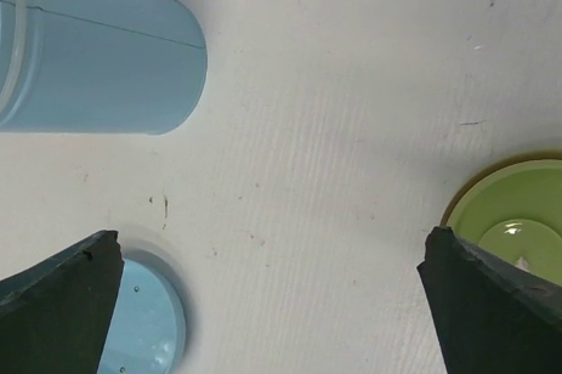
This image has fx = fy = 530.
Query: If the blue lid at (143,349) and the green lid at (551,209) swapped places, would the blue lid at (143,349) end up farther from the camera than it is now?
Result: no
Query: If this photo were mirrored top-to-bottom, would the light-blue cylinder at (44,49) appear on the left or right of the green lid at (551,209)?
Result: left
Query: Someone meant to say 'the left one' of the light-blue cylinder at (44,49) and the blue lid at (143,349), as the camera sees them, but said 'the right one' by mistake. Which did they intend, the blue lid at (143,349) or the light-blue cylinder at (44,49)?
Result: the light-blue cylinder
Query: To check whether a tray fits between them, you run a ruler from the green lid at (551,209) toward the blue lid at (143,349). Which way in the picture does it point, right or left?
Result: left
